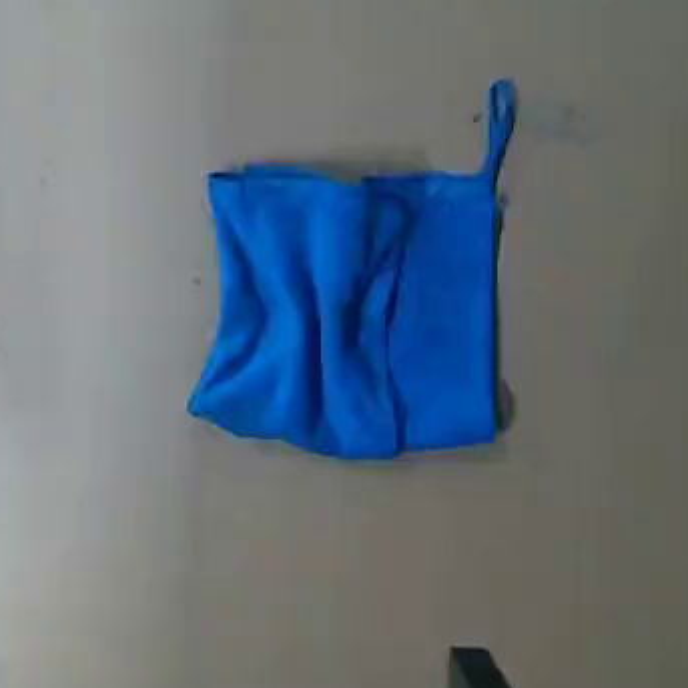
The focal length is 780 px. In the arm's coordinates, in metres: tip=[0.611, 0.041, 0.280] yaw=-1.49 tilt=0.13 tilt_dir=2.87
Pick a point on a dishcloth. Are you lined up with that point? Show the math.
Dishcloth: at (358, 307)
Going straight down, the gripper lands at: (273, 371)
Gap right in the picture ≈ 0.044 m
Gap up in the picture ≈ 0.033 m
Picture right, in the arm's axes = (cos(yaw), sin(yaw)) = (cos(-1.49), sin(-1.49)) = (0.081, -0.997)
Picture up, in the arm's axes = (-sin(yaw), cos(yaw)) = (0.997, 0.081)
Move = gap right * picture right + gap up * picture up = 0.044 * (0.081, -0.997) + 0.033 * (0.997, 0.081) = (0.036, -0.041) m
Target = tip + move = (0.611, 0.041) + (0.036, -0.041) = (0.647, 0.000) m
Distance to move = sqrt(0.036^2 + (-0.041)^2) = 0.055 m
Lined up (within 0.02 m)? 0.055 >= 0.02, so no
